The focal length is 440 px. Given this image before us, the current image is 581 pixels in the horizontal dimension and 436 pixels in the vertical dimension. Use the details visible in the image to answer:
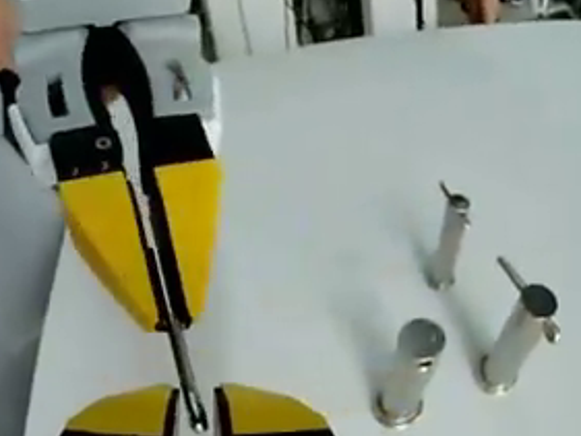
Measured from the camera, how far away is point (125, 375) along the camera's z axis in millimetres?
222

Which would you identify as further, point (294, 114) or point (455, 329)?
point (294, 114)

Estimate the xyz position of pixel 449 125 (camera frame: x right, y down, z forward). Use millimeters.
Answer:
(160, -86, 405)

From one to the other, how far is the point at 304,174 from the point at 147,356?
0.193 metres

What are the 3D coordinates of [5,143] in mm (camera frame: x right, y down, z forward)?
(-238, -63, 310)

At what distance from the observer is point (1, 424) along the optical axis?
0.212m

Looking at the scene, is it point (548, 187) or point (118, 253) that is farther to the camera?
point (548, 187)

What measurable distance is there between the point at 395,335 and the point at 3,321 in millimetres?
255

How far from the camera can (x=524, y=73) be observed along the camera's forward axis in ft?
1.617

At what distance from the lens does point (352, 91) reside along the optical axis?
1.541ft

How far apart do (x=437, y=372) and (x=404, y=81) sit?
0.360 m

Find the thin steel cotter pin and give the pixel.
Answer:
[168, 310]

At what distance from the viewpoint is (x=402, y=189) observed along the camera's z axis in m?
0.336

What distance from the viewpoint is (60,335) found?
24.2cm

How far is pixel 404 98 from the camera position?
45.1cm

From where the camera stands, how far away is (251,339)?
241 mm

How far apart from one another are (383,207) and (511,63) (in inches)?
14.48

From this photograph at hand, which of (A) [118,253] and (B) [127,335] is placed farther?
(B) [127,335]
